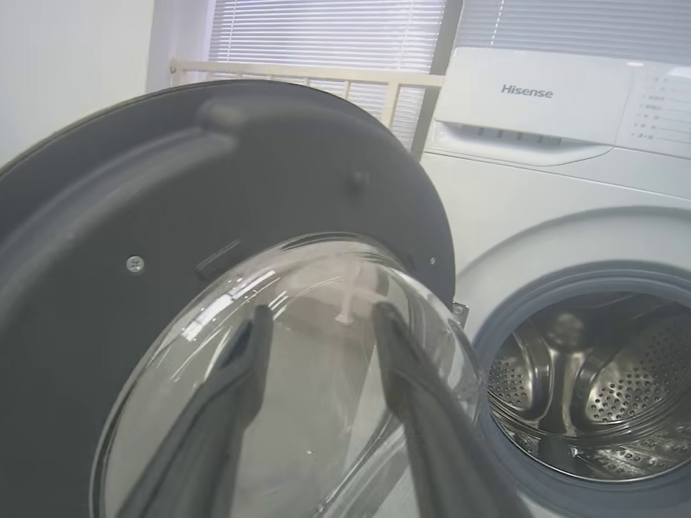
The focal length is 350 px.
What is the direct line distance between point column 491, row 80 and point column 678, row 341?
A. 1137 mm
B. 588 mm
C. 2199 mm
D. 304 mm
B
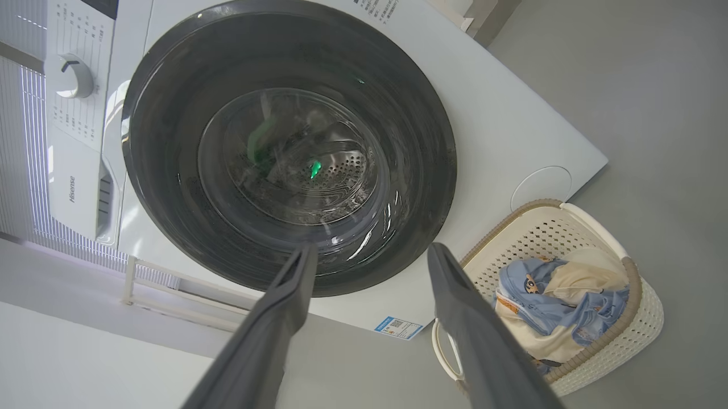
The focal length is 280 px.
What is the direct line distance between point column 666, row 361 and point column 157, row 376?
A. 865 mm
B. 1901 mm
B
